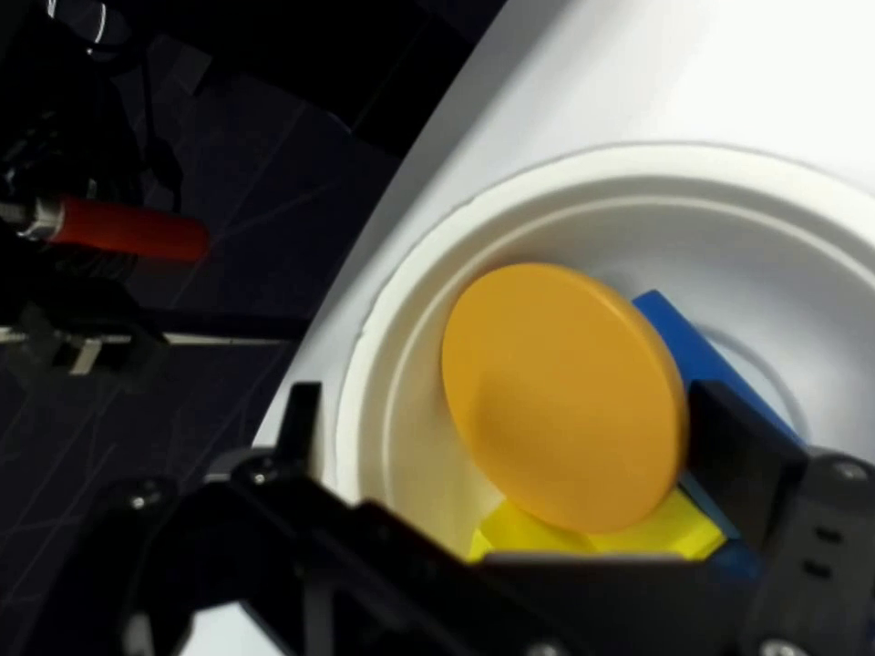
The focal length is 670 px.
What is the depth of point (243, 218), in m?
1.375
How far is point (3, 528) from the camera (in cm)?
183.0
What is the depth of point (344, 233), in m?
1.249
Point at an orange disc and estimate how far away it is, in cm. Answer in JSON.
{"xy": [562, 384], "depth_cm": 17.2}
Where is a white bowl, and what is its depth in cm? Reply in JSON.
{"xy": [805, 274], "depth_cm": 15.9}
